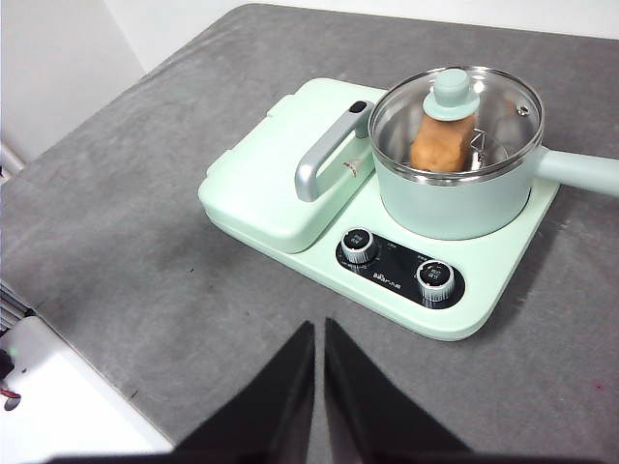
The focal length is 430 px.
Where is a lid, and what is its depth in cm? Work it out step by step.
Pixel: (508, 108)
Endpoints: (451, 66), (463, 181)
Size in pixels = sqrt((463 - 451)**2 + (181 - 66)**2) = 116 px
Physical size ~ 10.6 cm
Distance from the camera = focal length * physical size / size in pixels = 430 * 10.6 / 116 = 39.3 cm
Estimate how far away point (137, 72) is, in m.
1.62
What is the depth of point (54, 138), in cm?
147.5
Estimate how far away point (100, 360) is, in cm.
50.9
